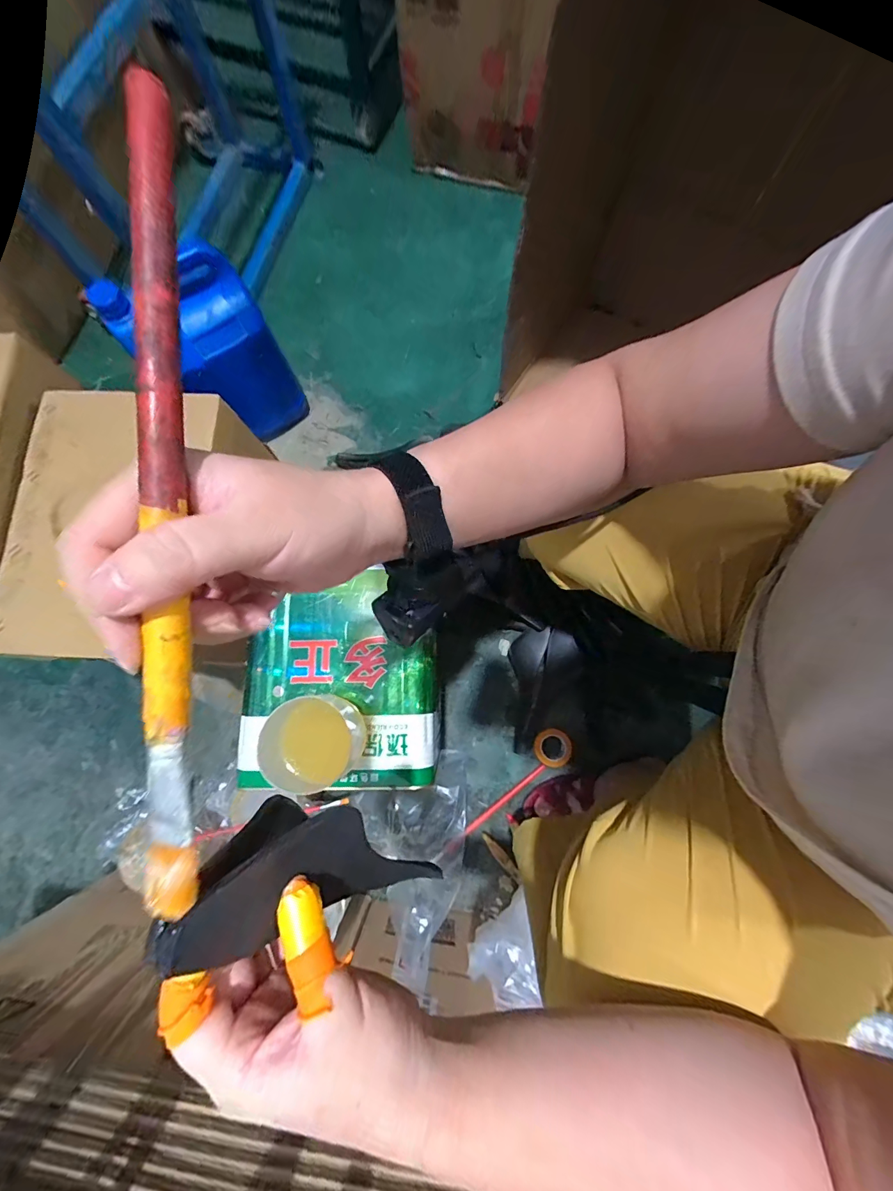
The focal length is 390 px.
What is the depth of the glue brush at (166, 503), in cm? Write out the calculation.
Edge pixels: (155, 75), (171, 920)
Real span across the view ≈ 29.9 cm
Span in the image = √((171 − 155)² + (920 − 75)²) = 845 px
Distance from the camera = focal length × real span / span in the image = 390 × 29.9 / 845 = 13.8 cm
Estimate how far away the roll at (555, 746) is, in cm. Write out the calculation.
Edge pixels: (552, 728), (552, 769)
Real span across the view ≈ 7.1 cm
Span in the image = 769 − 728 = 41 px
Distance from the camera = focal length × real span / span in the image = 390 × 7.1 / 41 = 67.5 cm
